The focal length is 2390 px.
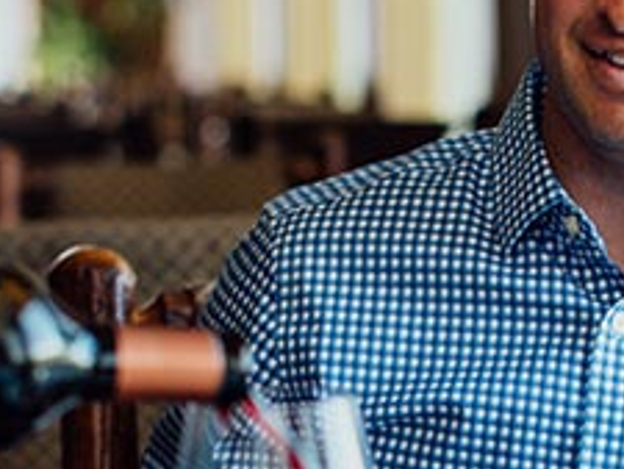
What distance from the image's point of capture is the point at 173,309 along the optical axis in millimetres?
2031

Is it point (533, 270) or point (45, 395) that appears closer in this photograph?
point (45, 395)

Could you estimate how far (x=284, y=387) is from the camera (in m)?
2.02

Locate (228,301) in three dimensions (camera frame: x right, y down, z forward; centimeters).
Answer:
(-7, 6, 209)

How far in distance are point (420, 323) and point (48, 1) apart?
679 inches

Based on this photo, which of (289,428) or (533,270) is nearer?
(289,428)

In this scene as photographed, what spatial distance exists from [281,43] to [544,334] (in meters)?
12.5

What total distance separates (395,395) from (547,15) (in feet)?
1.12

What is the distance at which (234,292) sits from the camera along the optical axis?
6.83ft

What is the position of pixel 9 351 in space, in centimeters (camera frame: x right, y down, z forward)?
(-12, 5, 100)

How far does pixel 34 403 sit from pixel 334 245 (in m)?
1.04

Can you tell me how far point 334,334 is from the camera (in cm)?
201

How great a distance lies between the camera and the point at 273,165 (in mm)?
5632

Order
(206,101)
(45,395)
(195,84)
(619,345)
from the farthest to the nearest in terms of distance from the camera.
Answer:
(195,84) > (206,101) > (619,345) > (45,395)

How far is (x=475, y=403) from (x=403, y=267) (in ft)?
0.47

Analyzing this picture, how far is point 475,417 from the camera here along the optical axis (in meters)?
1.94

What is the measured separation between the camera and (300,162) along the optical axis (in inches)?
190

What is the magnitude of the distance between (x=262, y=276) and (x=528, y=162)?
0.81 feet

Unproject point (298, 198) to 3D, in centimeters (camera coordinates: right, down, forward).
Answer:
(-1, -3, 212)

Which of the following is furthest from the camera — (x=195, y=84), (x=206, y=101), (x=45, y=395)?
(x=195, y=84)

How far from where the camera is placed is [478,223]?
2.02 metres

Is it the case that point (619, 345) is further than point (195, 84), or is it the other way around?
point (195, 84)

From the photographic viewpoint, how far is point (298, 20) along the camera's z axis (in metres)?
13.5
